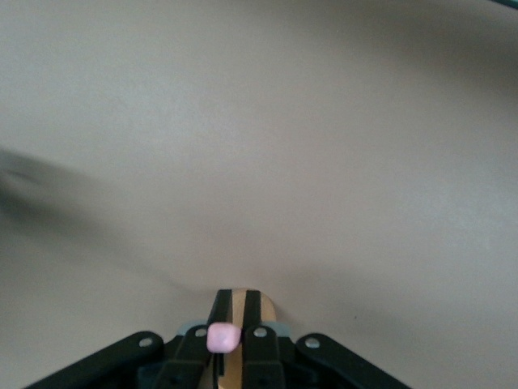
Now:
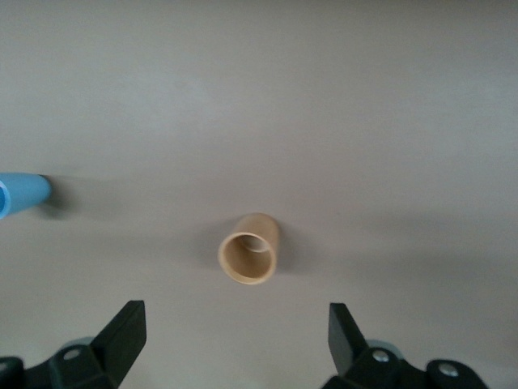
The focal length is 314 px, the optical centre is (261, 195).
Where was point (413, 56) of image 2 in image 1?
[491, 157]
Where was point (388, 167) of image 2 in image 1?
[431, 277]
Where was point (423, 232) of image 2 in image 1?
[453, 369]
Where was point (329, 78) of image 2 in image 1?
[390, 151]
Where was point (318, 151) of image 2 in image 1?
[353, 234]
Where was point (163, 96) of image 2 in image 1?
[181, 109]
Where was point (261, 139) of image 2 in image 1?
[288, 199]
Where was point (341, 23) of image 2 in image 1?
[421, 94]
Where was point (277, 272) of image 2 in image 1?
hidden
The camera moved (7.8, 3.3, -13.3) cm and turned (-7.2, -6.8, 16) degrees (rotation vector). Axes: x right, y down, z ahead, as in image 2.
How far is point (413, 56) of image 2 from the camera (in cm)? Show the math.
Same point in image 1: (491, 157)
Lens distortion: small
Corrected for the turn = (491, 157) rotated by (7.2, 6.8, -16) degrees = (535, 33)
Parallax in x = 535 - 413 = 122 px
Pixels from centre = 535 - 261 = 274 px
Depth = (focal length * move right - pixels from centre * move ahead) / parallax = (314 * 7.8 - 274 * (-13.3)) / 122 = (2449.2 - (-3644.2)) / 122 = 6093.4 / 122 = 49.9 cm
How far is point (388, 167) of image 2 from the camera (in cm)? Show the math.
Same point in image 1: (431, 277)
Lens distortion: small
Corrected for the turn = (431, 277) rotated by (7.2, 6.8, -16) degrees = (491, 183)
Parallax in x = 491 - 388 = 103 px
Pixels from centre = 491 - 261 = 230 px
Depth = (focal length * move right - pixels from centre * move ahead) / parallax = (314 * 7.8 - 230 * (-13.3)) / 103 = (2449.2 - (-3059)) / 103 = 5508.2 / 103 = 53.5 cm
